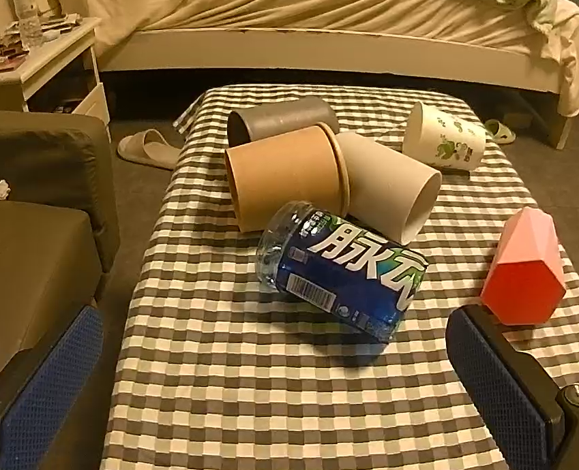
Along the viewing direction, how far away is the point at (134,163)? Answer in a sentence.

The point at (134,163) has a depth from the camera of 1.270 m.

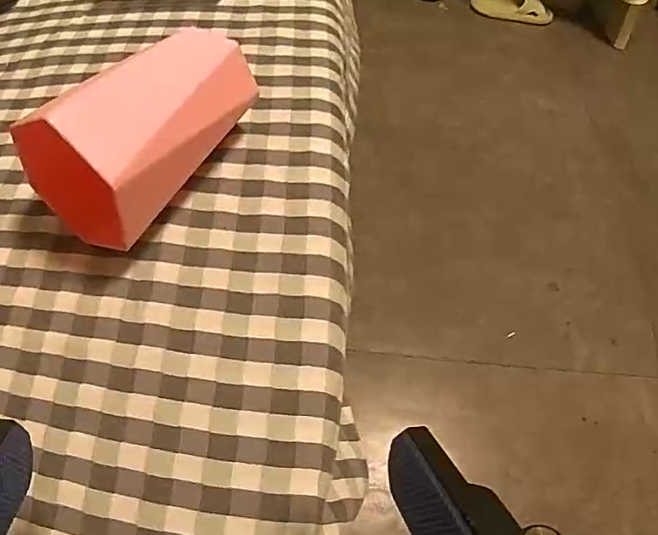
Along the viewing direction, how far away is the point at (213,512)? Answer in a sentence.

The point at (213,512) has a depth from the camera of 0.155 m.

